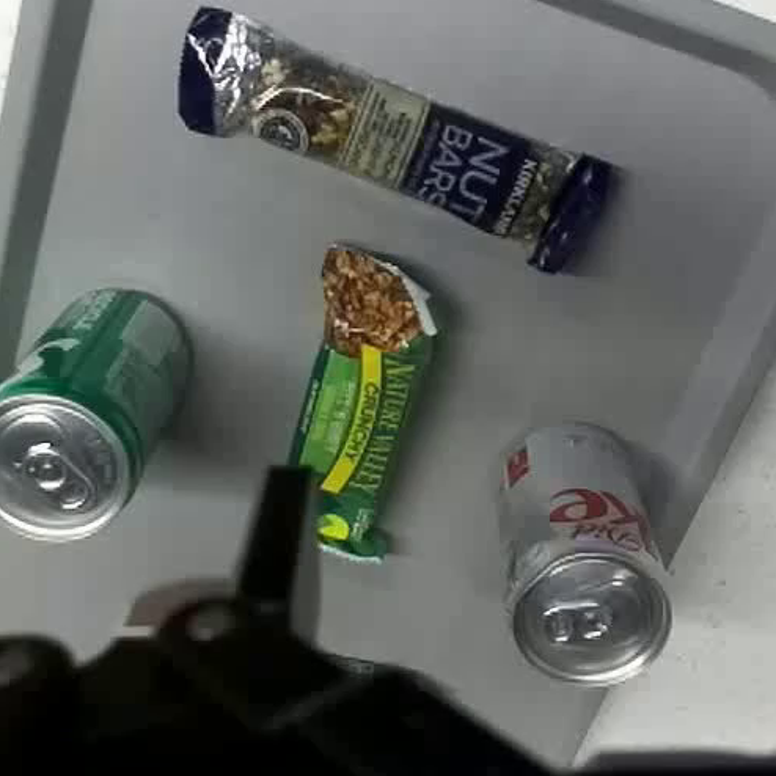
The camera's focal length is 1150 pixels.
The silver can at (591,607) has a width of 5.0 centimeters.
The silver can at (591,607) sits 38.7 centimeters from the camera.
From the lens, the green snack bar at (374,355) is about 44.3 centimeters away.
